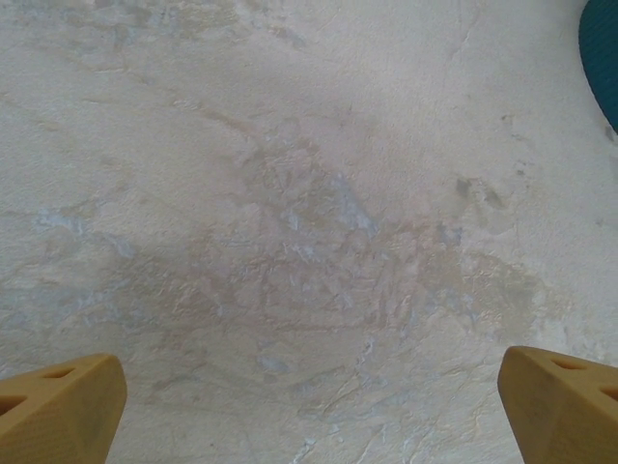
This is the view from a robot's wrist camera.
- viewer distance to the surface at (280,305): 16 cm
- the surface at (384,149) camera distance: 19 cm
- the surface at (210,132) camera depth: 17 cm
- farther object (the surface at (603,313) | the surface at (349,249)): the surface at (603,313)
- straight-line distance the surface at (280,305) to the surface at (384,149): 10 cm
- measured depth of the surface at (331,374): 16 cm
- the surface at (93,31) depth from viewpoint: 17 cm
